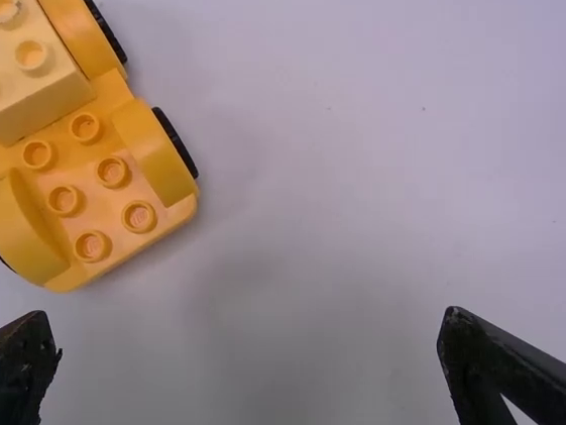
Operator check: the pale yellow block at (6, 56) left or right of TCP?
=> Left.
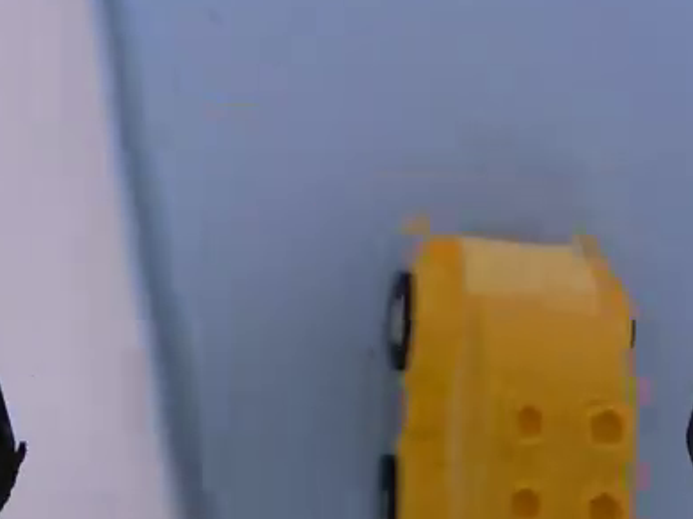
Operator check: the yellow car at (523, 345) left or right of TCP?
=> Right.
